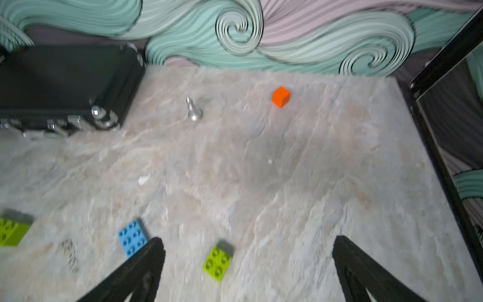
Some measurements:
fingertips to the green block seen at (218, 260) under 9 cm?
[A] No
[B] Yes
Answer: A
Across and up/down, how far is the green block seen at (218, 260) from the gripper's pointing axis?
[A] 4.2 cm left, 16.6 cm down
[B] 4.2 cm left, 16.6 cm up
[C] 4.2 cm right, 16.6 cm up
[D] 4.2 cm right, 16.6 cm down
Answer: A
